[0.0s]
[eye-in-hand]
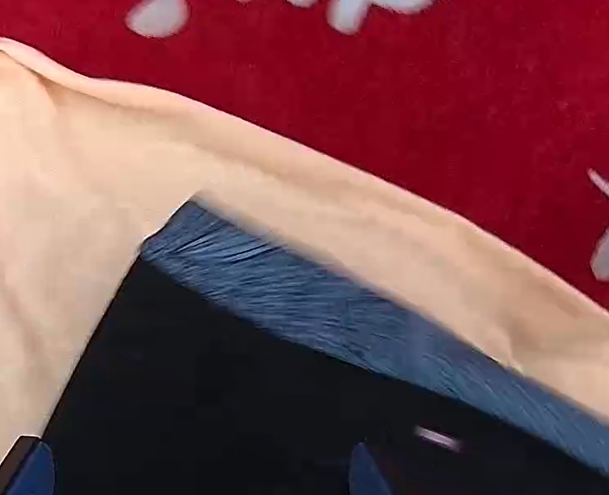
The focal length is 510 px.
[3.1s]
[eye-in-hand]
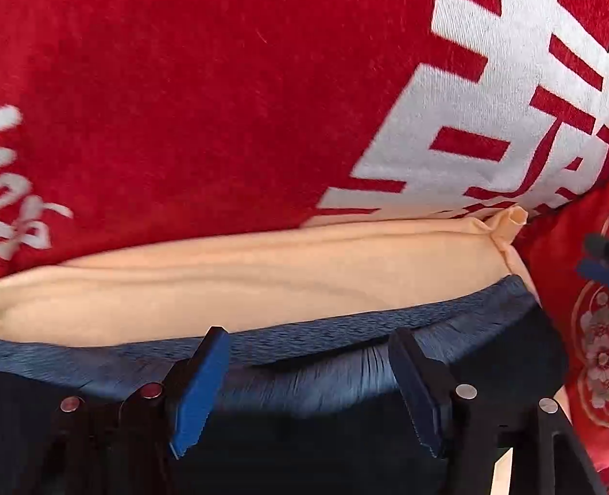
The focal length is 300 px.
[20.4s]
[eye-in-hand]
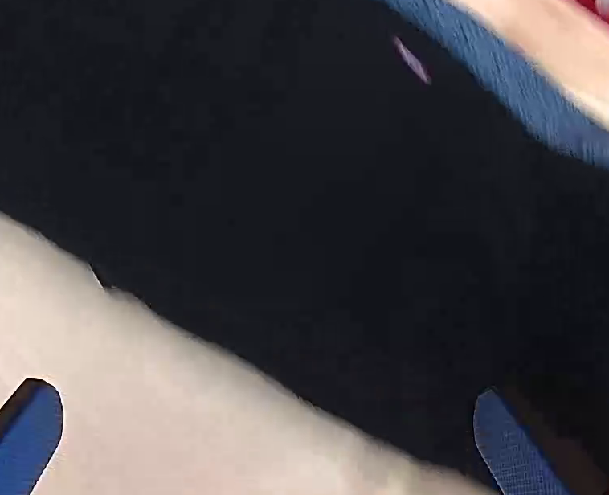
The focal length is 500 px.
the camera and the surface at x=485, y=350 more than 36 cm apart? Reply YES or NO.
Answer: NO
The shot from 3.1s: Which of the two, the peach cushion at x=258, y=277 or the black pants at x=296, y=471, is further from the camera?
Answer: The peach cushion
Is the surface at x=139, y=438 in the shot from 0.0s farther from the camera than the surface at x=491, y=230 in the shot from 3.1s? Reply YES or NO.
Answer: NO
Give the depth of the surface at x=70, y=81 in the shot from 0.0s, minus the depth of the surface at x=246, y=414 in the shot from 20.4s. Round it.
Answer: 8 cm
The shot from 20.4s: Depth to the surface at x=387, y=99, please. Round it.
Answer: 19 cm
